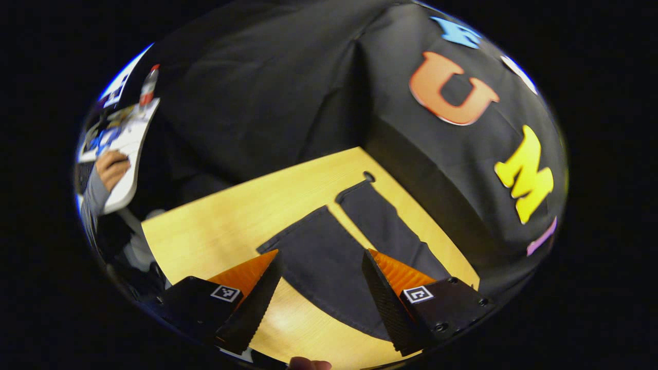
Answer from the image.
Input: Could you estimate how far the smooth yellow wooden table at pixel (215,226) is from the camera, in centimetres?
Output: That's 19.7cm.
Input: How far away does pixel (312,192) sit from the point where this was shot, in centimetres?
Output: Estimated at 34.5cm.
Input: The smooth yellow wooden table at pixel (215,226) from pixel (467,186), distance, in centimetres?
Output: I'd say 70.1cm.
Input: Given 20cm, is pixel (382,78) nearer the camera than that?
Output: No
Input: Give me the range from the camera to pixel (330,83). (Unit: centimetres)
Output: 52.9cm or so.
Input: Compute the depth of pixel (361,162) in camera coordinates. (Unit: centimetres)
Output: 56.9cm or so.
